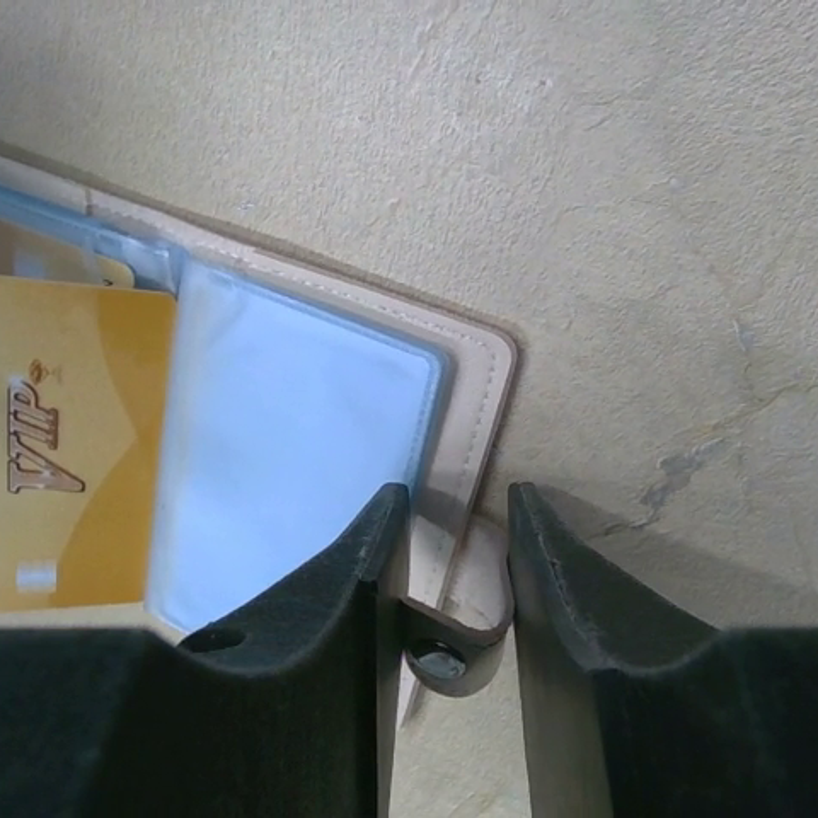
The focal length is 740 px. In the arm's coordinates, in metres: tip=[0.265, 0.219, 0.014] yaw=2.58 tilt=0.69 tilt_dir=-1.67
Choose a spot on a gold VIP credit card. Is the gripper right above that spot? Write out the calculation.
Gold VIP credit card: pixel (21, 450)
Spot straight below the gripper: (462, 491)
Offset right in the image ≈ -0.094 m
Offset up in the image ≈ 0.005 m
Image right, in the arm's axes = (cos(yaw), sin(yaw)) = (cos(2.58), sin(2.58)) = (-0.846, 0.533)
Image up, in the arm's axes = (-sin(yaw), cos(yaw)) = (-0.533, -0.846)
Move = offset right × image right + offset up × image up = -0.094 × (-0.846, 0.533) + 0.005 × (-0.533, -0.846) = (0.077, -0.054) m
Target = tip + move = (0.265, 0.219) + (0.077, -0.054) = (0.342, 0.165) m
Length of the move = √(0.077² + (-0.054)²) = 0.094 m
Lined up (within 0.02 m)? 0.094 ≥ 0.02, so no
